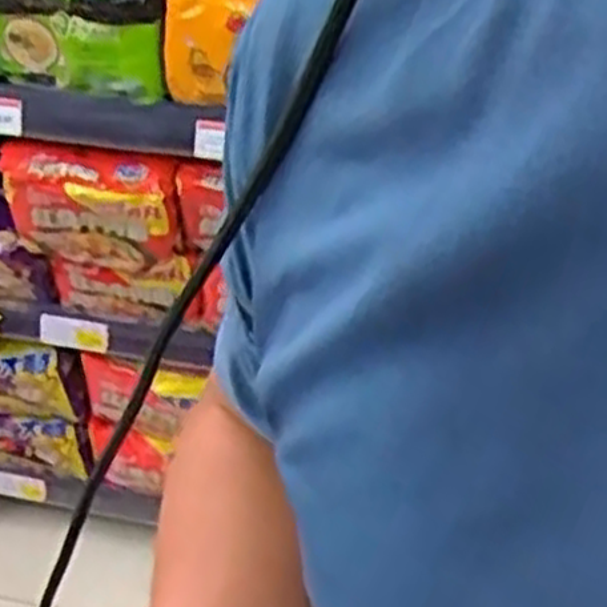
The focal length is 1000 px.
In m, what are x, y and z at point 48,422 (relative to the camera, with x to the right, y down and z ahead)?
(-0.358, 0.167, 1.387)

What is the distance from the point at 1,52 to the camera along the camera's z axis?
1.038 meters

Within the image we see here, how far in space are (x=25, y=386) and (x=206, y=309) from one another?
0.297 m

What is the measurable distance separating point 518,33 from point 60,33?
83.2 cm

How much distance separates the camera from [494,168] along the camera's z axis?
23.3 cm

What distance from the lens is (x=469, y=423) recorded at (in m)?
0.244

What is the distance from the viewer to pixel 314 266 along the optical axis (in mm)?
286

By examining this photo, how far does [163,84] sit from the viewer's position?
1.015 metres

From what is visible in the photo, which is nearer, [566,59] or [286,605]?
[566,59]

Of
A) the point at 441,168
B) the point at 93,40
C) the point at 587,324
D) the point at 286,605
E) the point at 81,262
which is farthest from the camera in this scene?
the point at 81,262

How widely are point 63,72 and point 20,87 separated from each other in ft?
0.198

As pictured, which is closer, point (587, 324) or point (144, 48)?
point (587, 324)

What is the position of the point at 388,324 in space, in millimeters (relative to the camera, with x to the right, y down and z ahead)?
(22, 5, 258)

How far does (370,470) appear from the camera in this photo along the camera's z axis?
27.0cm

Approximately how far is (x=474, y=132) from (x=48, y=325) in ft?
3.491

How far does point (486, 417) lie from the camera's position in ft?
0.786

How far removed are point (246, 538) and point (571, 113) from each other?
278 mm

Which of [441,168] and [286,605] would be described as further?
[286,605]

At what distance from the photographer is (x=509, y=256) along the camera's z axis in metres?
0.228

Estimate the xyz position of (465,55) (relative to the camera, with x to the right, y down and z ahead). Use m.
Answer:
(0.039, -0.061, 0.248)

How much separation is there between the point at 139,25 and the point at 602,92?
2.723 feet

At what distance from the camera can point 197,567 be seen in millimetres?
434

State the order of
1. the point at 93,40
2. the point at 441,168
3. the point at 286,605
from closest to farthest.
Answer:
the point at 441,168, the point at 286,605, the point at 93,40
